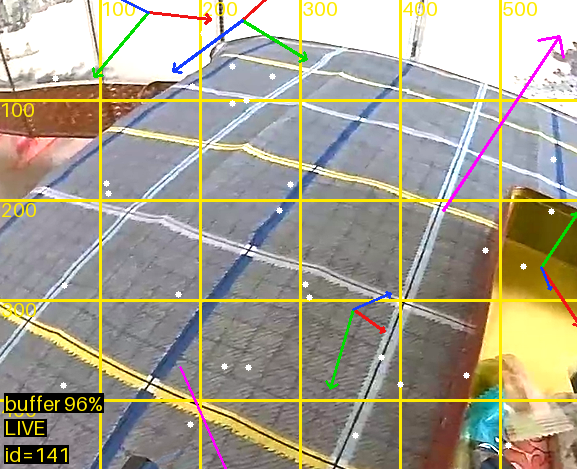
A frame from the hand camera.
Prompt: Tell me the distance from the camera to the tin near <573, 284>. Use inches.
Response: 10.6 in.

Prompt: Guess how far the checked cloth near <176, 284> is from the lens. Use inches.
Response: 10.4 in.

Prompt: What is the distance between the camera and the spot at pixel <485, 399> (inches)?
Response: 6.5 in.

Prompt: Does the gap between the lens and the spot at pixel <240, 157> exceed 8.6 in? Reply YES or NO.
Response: YES.

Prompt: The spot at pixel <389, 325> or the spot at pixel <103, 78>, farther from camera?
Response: The spot at pixel <103, 78>.

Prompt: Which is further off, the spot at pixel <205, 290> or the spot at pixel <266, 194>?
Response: The spot at pixel <266, 194>.

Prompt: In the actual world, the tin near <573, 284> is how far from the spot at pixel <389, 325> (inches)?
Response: 5.9 in.

